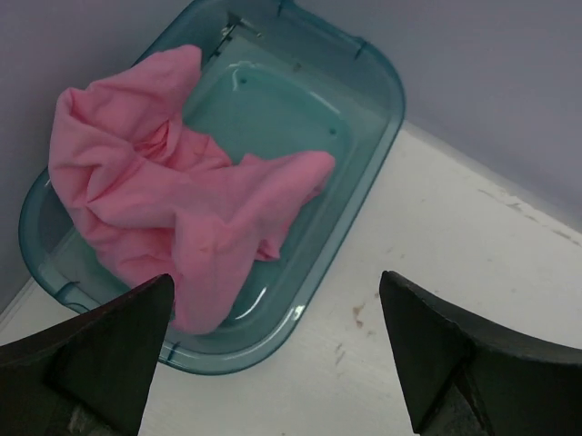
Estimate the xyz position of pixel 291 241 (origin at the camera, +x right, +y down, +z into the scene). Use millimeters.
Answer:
(-6, 22, 392)

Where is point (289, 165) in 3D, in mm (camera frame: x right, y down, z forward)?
(-6, -48, 306)

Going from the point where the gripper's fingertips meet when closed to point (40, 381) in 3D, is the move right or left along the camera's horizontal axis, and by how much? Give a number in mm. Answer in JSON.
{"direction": "left", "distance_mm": 42}

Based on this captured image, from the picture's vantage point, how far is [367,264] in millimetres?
400

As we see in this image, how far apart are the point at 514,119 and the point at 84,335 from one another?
42.8cm

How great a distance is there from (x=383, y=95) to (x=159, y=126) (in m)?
0.24

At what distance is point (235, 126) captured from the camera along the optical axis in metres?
0.42

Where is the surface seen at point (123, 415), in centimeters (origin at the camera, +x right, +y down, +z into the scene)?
(-5.1, 5.7, 10.2)

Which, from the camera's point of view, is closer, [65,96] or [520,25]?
[65,96]

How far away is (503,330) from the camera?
0.09 m

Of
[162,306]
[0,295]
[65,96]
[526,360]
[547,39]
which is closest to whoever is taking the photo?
[526,360]

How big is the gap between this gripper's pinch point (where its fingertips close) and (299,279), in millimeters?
182

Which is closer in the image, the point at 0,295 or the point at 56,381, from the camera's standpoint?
the point at 56,381

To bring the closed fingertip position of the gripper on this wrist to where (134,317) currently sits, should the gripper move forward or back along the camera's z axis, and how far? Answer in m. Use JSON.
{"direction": "back", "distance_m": 0.038}

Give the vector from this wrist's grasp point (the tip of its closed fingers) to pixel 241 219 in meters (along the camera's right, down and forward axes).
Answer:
(-0.035, -0.026, 0.126)

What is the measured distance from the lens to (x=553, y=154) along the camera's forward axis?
0.39m

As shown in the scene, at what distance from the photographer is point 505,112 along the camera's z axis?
0.37 m

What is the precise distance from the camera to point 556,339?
40.7 centimetres

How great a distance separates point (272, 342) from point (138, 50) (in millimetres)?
307

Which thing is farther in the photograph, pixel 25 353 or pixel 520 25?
pixel 520 25

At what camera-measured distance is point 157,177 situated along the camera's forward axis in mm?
331

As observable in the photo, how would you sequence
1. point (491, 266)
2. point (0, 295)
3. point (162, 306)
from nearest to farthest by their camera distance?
point (162, 306) → point (0, 295) → point (491, 266)

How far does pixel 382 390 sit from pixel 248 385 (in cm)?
13.8

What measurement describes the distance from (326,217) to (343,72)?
0.17 m

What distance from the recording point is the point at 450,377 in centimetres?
8.6

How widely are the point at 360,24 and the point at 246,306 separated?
0.32 m

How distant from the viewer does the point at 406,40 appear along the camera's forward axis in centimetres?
35.9
